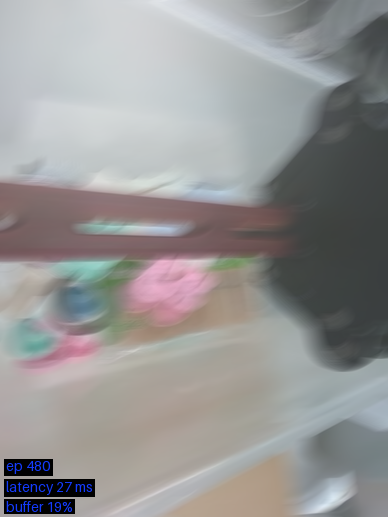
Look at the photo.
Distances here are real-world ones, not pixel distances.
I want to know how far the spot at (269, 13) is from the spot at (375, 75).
0.598 m
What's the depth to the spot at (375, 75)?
1.478 m
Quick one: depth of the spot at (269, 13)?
1.284 m
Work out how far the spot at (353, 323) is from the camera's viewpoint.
0.104 m
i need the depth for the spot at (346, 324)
0.106 m
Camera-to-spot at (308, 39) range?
1.307 m
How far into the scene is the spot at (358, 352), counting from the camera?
0.102 m
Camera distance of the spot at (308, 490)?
0.589 m
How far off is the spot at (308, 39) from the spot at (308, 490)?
1.552 m
